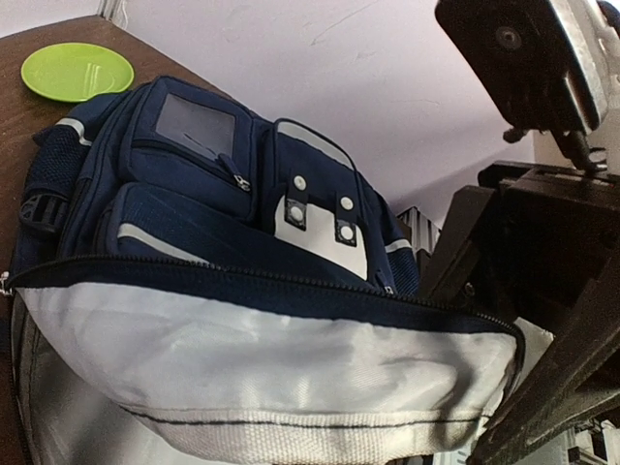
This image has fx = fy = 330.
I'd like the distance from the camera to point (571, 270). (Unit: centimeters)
9.0 centimeters

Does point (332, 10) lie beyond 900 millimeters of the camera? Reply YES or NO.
NO

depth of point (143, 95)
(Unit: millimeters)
241 millimeters

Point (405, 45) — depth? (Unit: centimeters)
42.1 centimeters

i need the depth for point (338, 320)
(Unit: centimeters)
7.9 centimeters

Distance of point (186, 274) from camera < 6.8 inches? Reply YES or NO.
YES

